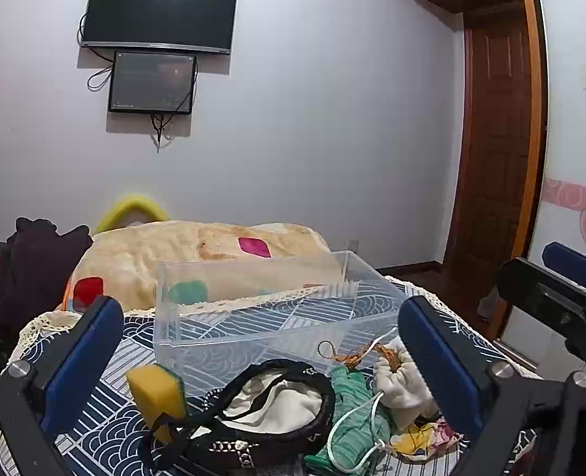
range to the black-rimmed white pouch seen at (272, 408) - 22.6cm
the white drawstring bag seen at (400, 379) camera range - 23.5cm
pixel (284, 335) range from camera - 27.5cm
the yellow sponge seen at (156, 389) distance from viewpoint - 20.6cm
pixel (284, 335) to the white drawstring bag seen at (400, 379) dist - 10.5cm
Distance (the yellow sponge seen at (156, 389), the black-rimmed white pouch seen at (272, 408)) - 8.6cm
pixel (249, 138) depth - 162.2cm
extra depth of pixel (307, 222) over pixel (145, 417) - 169.3cm
